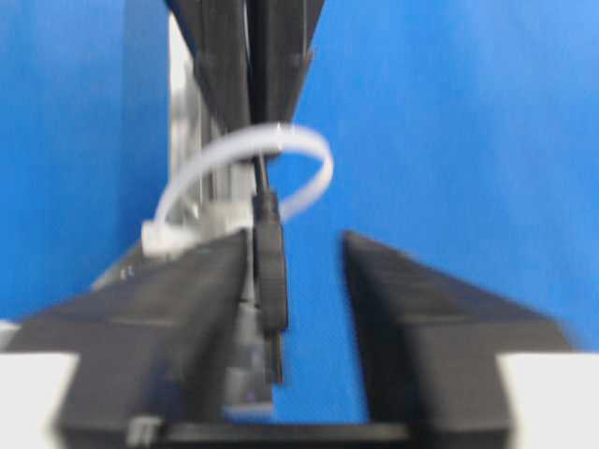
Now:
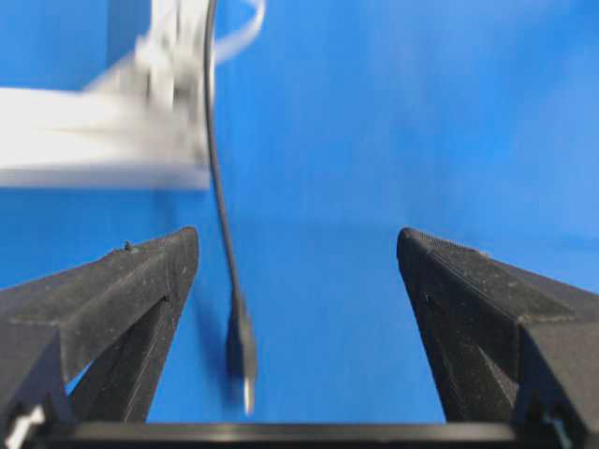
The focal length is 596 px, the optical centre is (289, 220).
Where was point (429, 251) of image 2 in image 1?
on the gripper
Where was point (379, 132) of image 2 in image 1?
[533, 276]
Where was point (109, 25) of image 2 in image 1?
[120, 166]
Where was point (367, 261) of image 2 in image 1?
out of view
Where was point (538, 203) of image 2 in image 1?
out of view
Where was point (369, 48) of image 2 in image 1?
[499, 144]
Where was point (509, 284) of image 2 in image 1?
on the gripper
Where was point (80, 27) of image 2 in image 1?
[80, 175]
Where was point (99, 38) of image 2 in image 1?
[107, 188]
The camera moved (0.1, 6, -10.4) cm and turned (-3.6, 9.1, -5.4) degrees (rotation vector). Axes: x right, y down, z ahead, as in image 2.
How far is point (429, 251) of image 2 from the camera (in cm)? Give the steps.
Match in image 1: it moves with the camera, so can't triangulate
Depth ≈ 12.7 cm
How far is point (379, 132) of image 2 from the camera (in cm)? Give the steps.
Match in image 1: (533, 276)
Lens distortion: small
Without the rotation = (533, 276) rotated by (3.6, -9.1, 5.4) degrees = (423, 254)
Disparity in y = 254 - 132 = 122 px
Pixels from centre = 254 - 220 = 34 px
Depth = (focal length * move down - pixels from centre * move ahead) / disparity = (596 * 6 - 34 * (-10.4)) / 122 = (3576 - (-353.6)) / 122 = 3929.6 / 122 = 32.2 cm
